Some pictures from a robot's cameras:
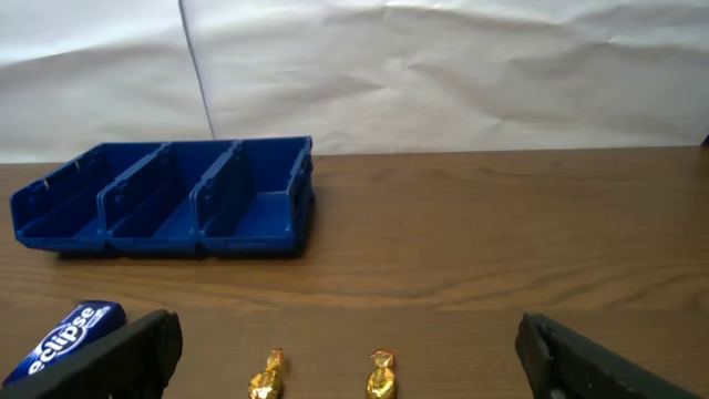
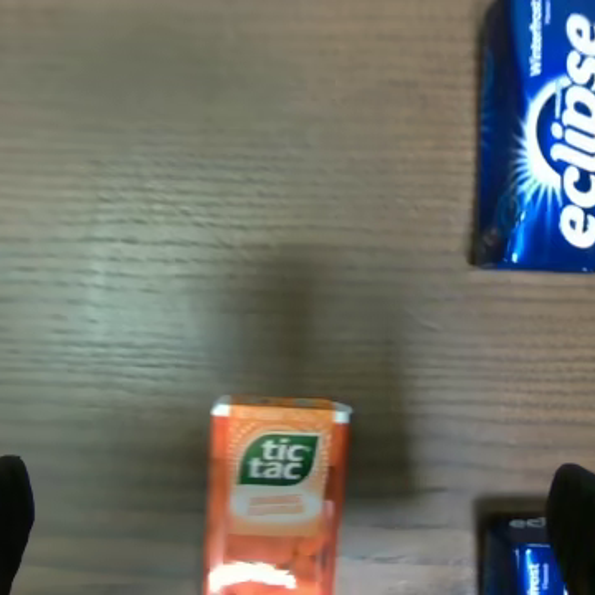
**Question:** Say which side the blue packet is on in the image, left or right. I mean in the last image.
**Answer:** Right

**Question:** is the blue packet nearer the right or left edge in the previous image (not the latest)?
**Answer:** Left

